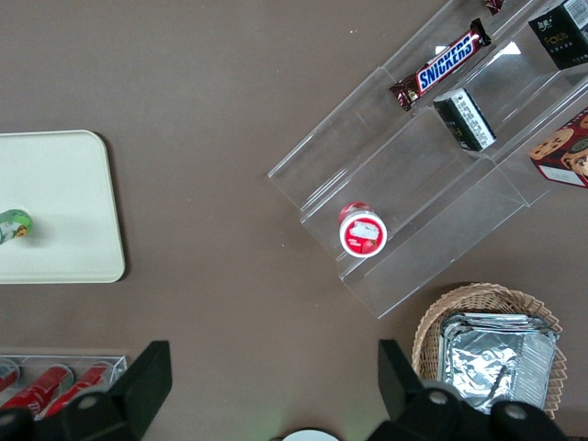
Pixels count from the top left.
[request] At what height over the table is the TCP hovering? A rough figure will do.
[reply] 17 in.
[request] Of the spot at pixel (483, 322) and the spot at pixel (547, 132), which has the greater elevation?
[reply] The spot at pixel (547, 132).
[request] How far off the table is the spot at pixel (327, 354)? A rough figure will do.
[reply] 0 in.
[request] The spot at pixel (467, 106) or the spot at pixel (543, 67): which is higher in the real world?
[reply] The spot at pixel (467, 106).
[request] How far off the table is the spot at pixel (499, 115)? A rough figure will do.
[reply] 1 in.
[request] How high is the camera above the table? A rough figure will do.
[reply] 23 in.
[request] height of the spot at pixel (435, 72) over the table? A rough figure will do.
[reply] 2 in.
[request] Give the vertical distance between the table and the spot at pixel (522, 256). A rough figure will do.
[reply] 0 in.
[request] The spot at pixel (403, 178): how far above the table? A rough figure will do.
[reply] 2 in.
